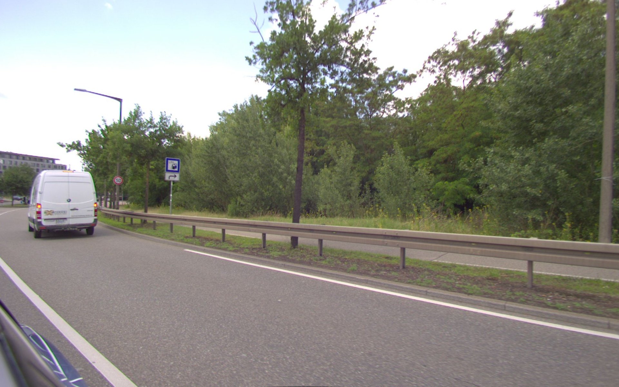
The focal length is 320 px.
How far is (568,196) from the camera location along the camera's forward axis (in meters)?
9.21

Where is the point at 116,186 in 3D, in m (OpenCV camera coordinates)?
(-13.22, -0.42, 22.63)

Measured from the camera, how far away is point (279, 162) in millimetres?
18029

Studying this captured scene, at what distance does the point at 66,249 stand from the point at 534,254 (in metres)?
11.9

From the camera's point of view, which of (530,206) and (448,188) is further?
(448,188)

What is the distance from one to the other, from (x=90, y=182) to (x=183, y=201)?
766 inches

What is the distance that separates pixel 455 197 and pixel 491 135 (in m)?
3.61

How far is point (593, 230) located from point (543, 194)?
194 centimetres

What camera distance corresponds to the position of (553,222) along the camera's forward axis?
9.57 metres

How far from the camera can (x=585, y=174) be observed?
921 centimetres

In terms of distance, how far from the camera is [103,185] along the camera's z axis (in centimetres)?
1224

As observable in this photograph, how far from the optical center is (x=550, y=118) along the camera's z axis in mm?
9393

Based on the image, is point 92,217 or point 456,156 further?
point 456,156

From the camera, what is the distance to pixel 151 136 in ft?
55.0

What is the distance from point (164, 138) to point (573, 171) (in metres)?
17.1

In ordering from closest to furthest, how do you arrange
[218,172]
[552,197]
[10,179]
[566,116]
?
1. [552,197]
2. [566,116]
3. [218,172]
4. [10,179]

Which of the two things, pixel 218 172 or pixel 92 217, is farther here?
pixel 218 172

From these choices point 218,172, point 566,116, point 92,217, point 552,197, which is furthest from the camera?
point 218,172

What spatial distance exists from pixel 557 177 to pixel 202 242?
414 inches

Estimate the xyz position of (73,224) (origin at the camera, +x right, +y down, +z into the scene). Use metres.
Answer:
(-8.13, 1.11, 11.28)

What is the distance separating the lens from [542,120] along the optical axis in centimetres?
963

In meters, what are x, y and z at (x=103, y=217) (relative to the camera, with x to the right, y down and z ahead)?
(-7.52, 0.90, 12.02)

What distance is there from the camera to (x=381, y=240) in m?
5.90
